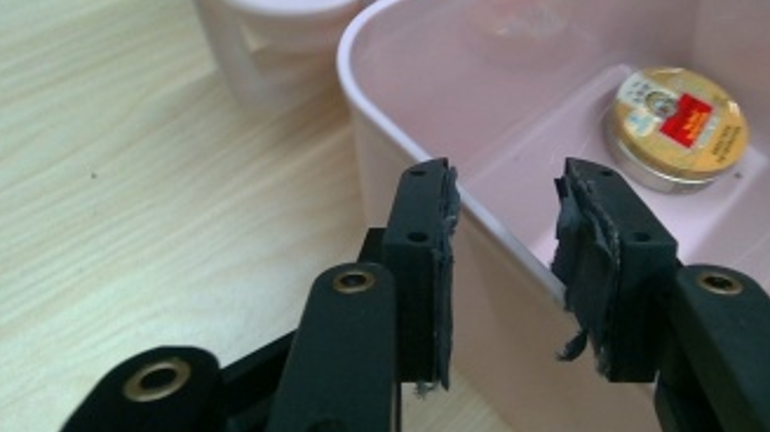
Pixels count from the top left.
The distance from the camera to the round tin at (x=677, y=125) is 26 centimeters.
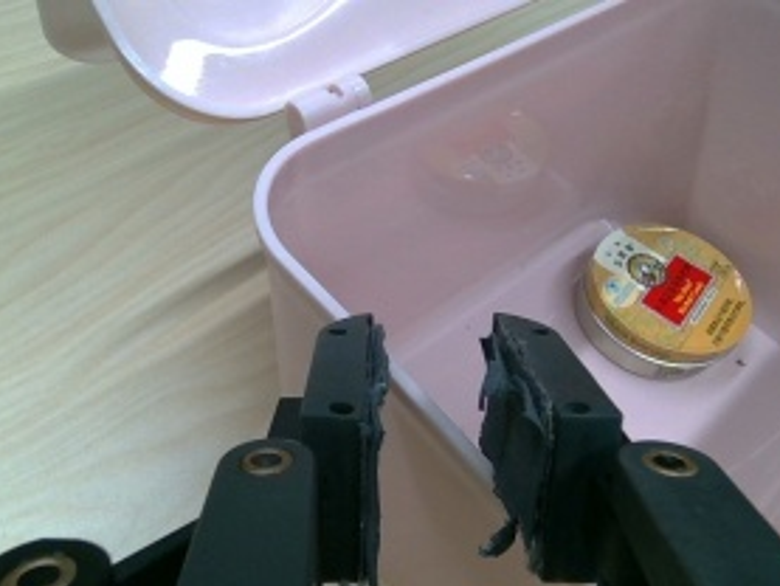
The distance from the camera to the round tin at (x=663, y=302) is 25 centimeters.
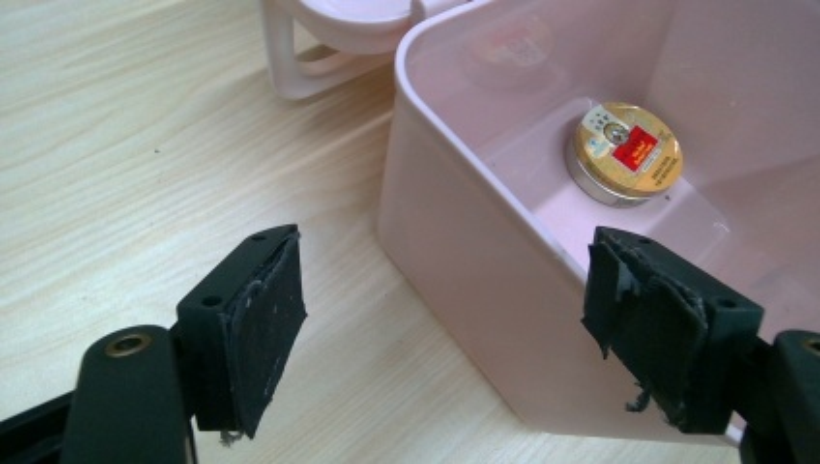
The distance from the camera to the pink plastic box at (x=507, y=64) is 21 centimeters.
